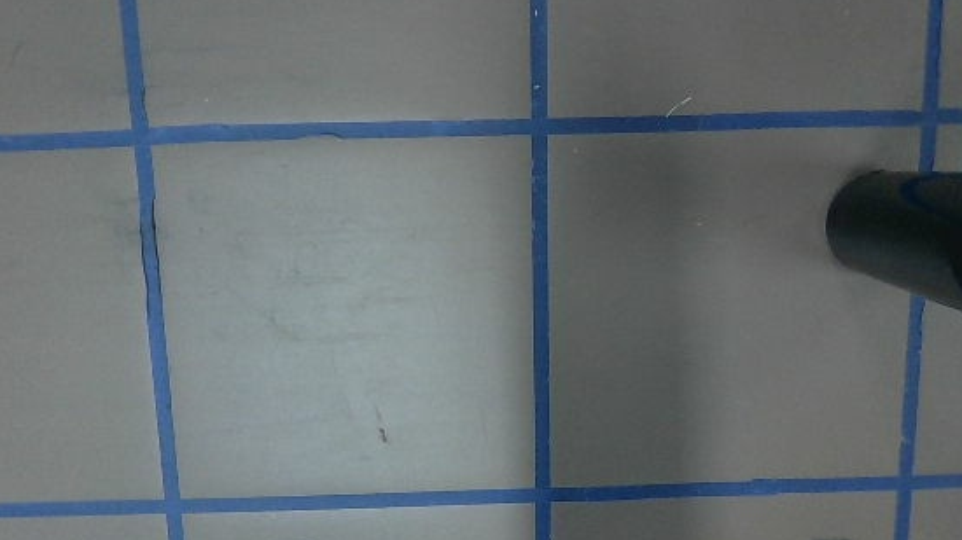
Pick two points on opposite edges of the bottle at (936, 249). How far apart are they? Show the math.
True span ≈ 6.6 cm
Edge pixels: (936, 302), (937, 174)
Span in the image = √((937 − 936)² + (302 − 174)²) = 128 px
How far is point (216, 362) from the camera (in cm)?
51.0
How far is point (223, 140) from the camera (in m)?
0.488
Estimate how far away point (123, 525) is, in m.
0.525
